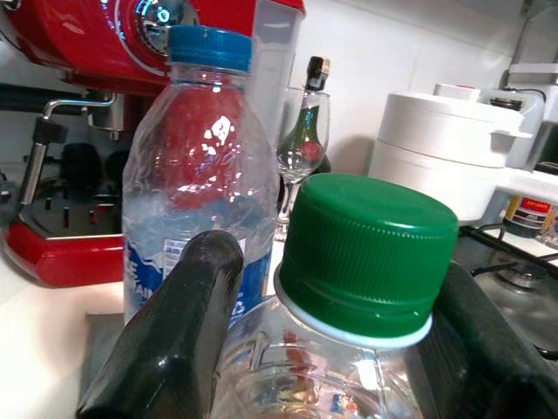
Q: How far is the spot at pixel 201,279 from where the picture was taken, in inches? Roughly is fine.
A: I'd say 3 inches.
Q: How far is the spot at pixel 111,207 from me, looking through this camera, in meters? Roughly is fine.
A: Around 0.38 meters.
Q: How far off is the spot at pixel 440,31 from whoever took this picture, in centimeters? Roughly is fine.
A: It's about 70 centimeters away.
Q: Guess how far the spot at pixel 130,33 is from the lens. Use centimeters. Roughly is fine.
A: 26 centimeters, roughly.
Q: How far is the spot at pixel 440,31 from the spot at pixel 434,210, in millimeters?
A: approx 785 millimeters
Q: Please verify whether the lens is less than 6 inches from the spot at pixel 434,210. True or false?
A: True
